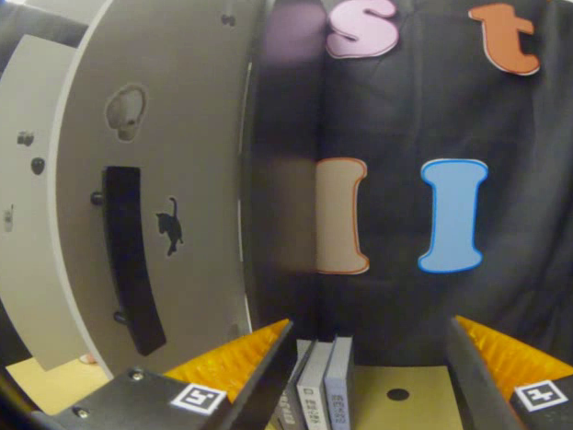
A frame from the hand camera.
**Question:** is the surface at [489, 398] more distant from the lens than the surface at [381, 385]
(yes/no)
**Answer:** no

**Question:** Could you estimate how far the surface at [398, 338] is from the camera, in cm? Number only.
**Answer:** 72.6

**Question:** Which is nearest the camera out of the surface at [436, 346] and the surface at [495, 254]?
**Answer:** surface at [495, 254]

